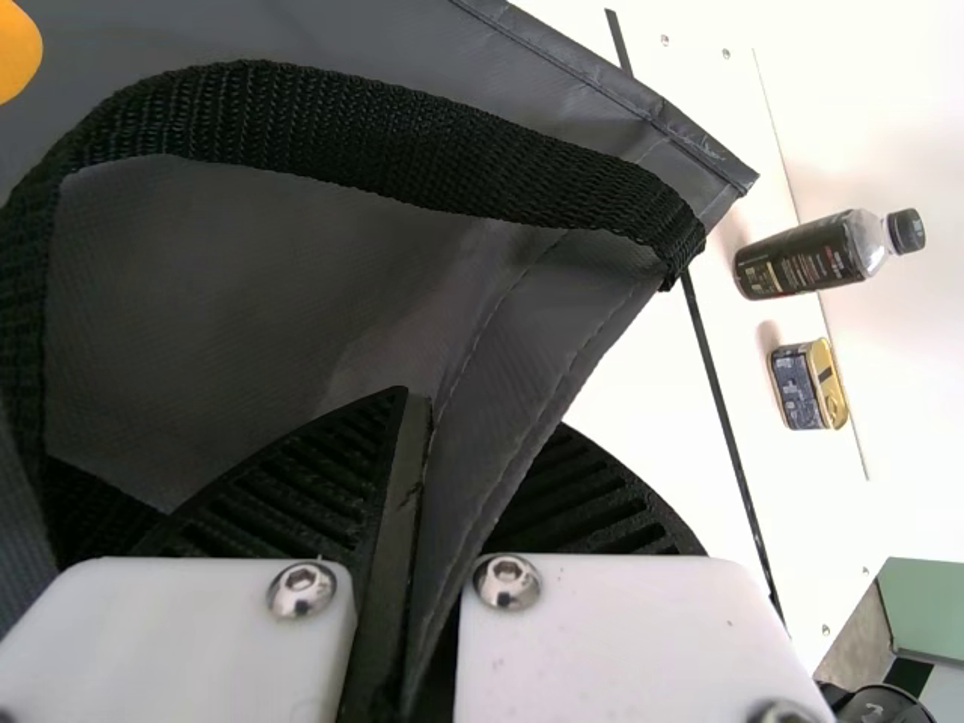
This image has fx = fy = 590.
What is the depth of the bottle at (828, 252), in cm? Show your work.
Physical size: about 6.7 cm
Edges: (819, 220), (839, 285)
Size in pixels = sqrt((839 - 819)^2 + (285 - 220)^2) = 68 px
Depth = focal length * physical size / size in pixels = 590 * 6.7 / 68 = 58.1 cm
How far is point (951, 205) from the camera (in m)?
0.657
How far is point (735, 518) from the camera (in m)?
0.575
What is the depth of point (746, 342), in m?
0.638
